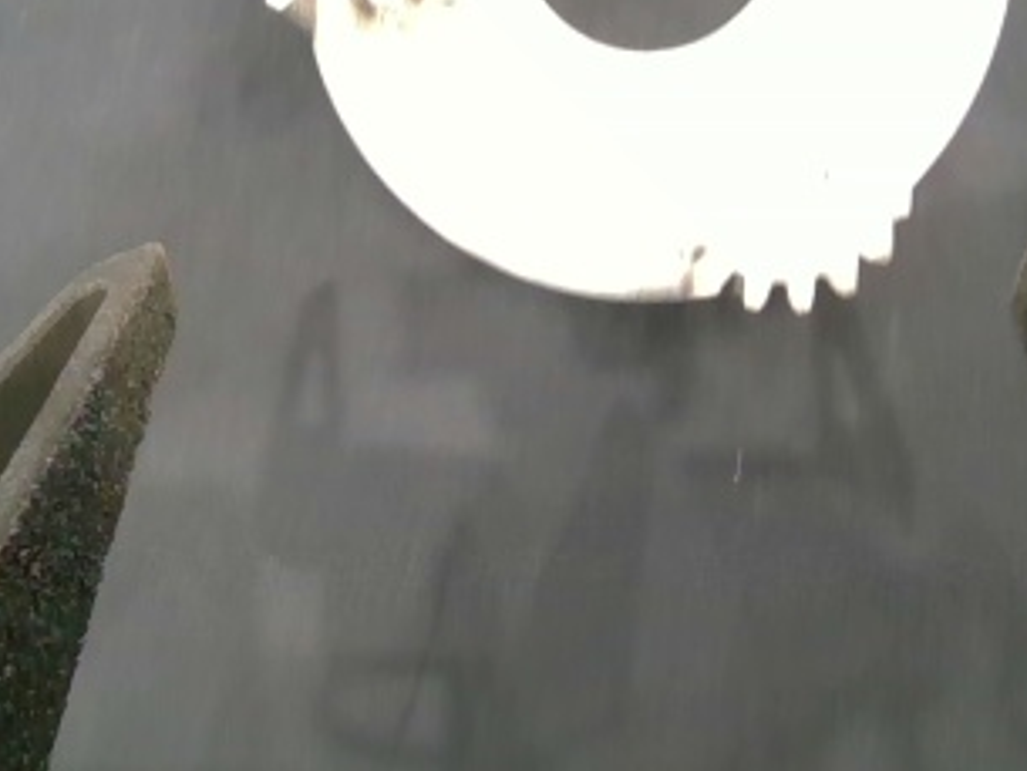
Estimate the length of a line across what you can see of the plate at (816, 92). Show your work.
Actual size: about 12.7 cm
Edge pixels: (318, 15), (1001, 15)
Size in pixels = 1001 - 318 = 683 px
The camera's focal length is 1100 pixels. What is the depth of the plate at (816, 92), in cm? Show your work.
Distance = focal length * actual size / size in pixels = 1100 * 12.7 / 683 = 20.5 cm
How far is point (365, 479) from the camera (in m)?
0.23
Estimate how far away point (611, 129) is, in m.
0.21
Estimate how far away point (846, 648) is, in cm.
22.2
